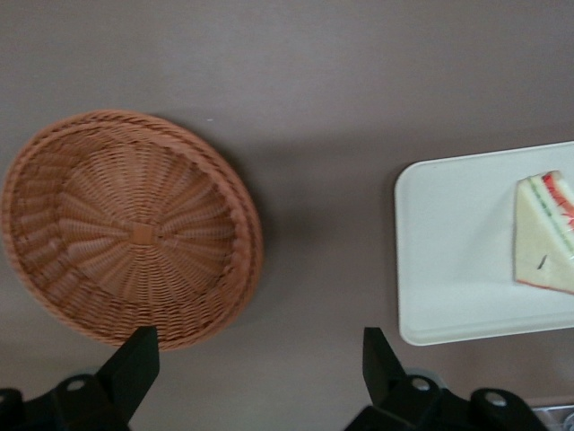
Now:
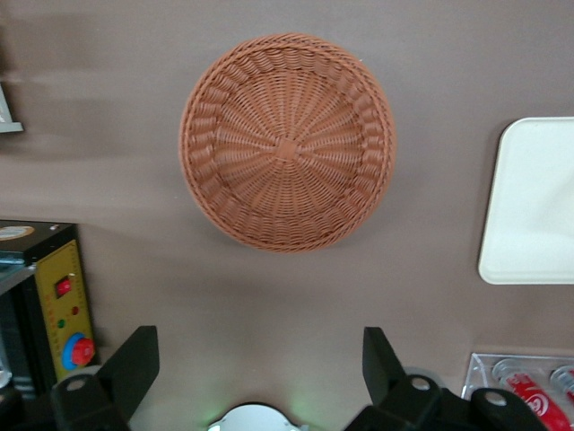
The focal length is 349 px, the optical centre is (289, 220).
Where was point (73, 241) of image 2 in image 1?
out of view
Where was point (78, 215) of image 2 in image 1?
out of view
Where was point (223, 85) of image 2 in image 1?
[46, 174]
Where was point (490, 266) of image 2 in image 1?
[413, 325]
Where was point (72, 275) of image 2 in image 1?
out of view
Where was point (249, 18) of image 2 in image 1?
[67, 89]
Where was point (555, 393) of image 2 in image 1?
out of view
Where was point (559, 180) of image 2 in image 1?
[473, 224]
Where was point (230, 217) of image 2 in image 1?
[94, 317]
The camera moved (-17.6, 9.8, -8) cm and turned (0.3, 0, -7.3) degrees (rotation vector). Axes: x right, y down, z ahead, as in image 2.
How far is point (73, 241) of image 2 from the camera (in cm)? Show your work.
In image 1: out of view, so can't triangulate
Estimated depth ≈ 56.9 cm
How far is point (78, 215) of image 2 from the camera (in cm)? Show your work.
In image 1: out of view, so can't triangulate
Estimated depth ≈ 57.1 cm
